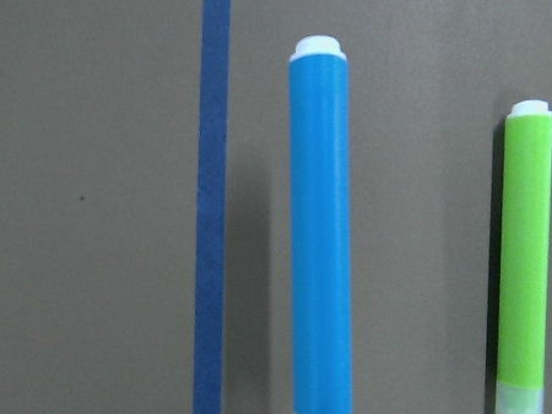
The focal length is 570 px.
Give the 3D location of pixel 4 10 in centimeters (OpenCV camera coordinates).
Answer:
(-9.9, -7.2, 20.6)

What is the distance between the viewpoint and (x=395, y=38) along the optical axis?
0.21 metres

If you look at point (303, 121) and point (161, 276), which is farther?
point (161, 276)

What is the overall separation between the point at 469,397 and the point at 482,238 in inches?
2.24

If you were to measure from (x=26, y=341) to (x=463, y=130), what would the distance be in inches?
6.84

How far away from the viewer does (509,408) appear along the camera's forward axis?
0.19 meters

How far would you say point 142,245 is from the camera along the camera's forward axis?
202 millimetres

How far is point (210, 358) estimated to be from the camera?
0.20 metres

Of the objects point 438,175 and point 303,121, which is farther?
point 438,175

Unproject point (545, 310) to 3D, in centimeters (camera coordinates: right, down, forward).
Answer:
(9.2, 3.5, 19.3)

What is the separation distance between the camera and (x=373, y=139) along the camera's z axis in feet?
0.68

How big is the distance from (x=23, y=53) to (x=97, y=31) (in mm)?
28

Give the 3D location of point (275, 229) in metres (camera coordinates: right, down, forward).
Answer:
(0.000, 0.008, 0.203)

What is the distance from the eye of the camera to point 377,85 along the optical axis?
207 millimetres

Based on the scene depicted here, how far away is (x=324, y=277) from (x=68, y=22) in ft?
0.45

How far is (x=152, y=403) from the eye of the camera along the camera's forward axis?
199 millimetres

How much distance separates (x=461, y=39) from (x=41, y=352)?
0.620 ft

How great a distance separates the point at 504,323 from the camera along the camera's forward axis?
19.4 centimetres

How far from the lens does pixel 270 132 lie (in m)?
0.20

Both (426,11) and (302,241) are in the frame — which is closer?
(302,241)

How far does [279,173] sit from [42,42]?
99 mm
